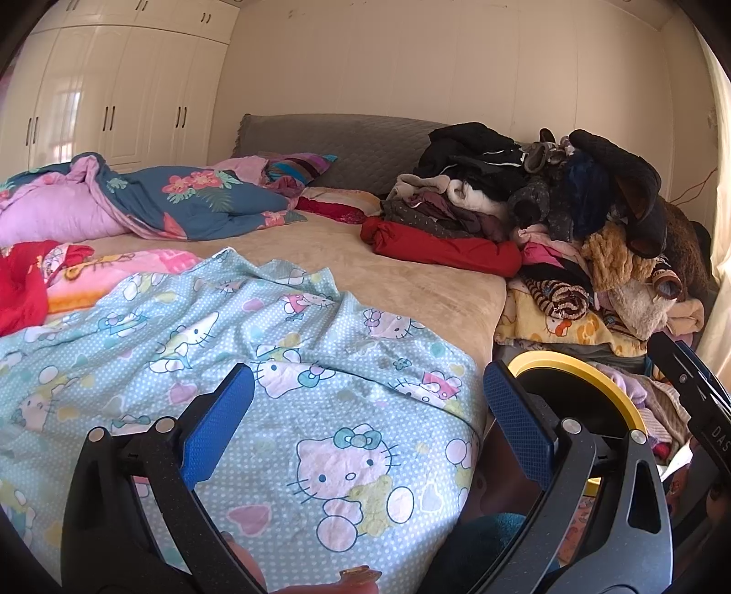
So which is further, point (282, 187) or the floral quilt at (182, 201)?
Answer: Point (282, 187).
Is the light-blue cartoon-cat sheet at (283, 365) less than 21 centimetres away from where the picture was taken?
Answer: No.
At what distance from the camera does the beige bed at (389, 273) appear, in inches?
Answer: 28.0 inches.
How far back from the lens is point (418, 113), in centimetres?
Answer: 150.5 centimetres.
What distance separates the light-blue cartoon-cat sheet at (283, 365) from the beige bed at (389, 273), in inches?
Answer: 17.6 inches.
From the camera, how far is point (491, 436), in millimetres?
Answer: 291 millimetres.
